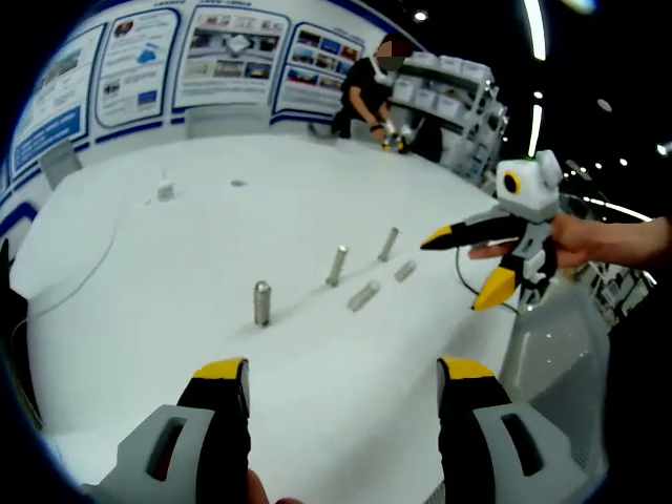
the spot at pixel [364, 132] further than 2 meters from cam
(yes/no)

No

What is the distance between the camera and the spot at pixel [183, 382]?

Approximately 0.141 meters

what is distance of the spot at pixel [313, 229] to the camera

Approximately 0.377 meters

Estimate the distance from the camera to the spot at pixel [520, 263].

Approximately 0.155 meters

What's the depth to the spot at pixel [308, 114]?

Approximately 2.119 meters

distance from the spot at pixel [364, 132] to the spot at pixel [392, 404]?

Approximately 1.565 meters

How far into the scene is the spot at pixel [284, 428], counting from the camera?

Approximately 0.142 meters

